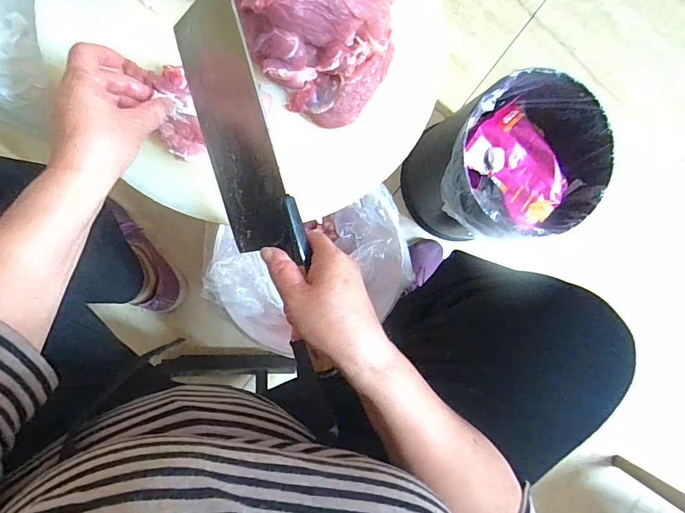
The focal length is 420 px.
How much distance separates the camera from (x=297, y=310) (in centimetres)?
30.7

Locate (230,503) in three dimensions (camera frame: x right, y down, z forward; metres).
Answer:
(-0.053, 0.116, 0.196)

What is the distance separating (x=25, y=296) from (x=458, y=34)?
30.83 inches

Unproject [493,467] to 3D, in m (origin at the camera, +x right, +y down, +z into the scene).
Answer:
(0.112, 0.157, 0.312)

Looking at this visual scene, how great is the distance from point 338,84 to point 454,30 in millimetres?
478

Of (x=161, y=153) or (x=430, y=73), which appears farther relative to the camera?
(x=430, y=73)

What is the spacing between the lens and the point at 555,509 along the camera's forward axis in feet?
2.830

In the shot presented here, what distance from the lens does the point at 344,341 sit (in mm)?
294

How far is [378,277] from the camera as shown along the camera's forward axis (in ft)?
1.808

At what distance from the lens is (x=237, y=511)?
19.4 centimetres

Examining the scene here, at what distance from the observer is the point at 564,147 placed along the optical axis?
0.622 meters

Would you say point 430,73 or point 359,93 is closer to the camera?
point 359,93

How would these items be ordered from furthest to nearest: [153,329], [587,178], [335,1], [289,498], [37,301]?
1. [153,329]
2. [587,178]
3. [335,1]
4. [37,301]
5. [289,498]

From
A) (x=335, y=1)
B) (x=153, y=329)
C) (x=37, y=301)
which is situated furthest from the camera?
(x=153, y=329)

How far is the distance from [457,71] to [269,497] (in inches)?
29.97

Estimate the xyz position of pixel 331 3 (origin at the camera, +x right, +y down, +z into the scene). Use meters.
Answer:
(-0.010, -0.228, 0.377)

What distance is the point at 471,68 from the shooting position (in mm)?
762

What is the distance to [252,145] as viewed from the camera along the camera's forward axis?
1.110ft

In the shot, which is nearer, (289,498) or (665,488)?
(289,498)

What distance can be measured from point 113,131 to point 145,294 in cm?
32.6

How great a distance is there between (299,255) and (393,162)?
0.647 feet

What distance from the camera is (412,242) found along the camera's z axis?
29.22 inches

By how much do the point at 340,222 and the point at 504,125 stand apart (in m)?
0.273
